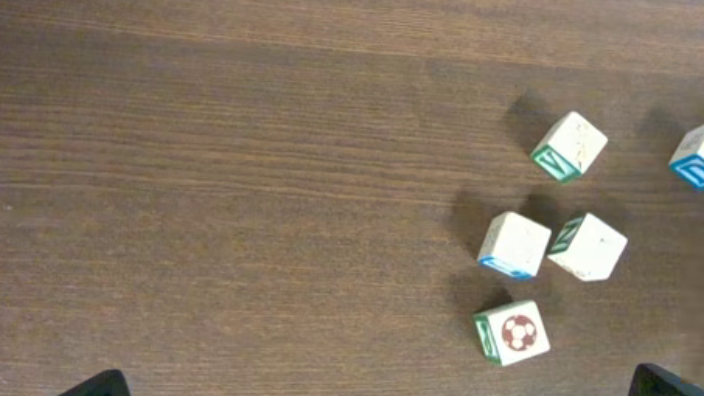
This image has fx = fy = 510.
**For this image, determine the depth of the surface at 485,2.
A) 1275 mm B) 843 mm C) 557 mm D) 368 mm**
D)

**Say whether the surface at 261,227 is located less than 700 mm from the camera that shot this.
A) No B) Yes**
B)

**So how far away from us is the surface at 109,334 in this picture?
A) 301 mm B) 203 mm**
A)

**Is the surface at 429,69 less than 200 mm away from where the picture was taken?
A) No B) Yes**
A)

